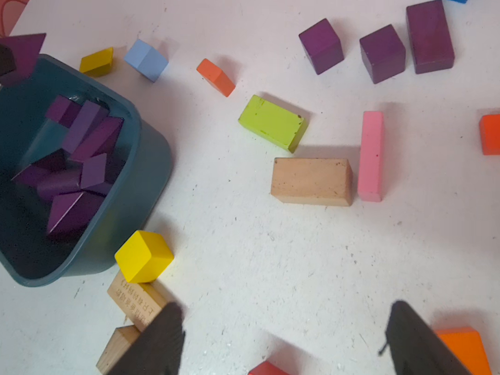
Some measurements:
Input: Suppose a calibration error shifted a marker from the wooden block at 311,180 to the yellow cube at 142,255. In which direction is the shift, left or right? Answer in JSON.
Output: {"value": "left"}
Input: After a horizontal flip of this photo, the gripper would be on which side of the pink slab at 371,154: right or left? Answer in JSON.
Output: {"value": "right"}
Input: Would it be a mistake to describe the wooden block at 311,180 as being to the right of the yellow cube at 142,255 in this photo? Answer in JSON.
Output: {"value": "no"}
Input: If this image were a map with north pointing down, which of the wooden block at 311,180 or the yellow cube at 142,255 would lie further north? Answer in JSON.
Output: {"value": "the yellow cube"}
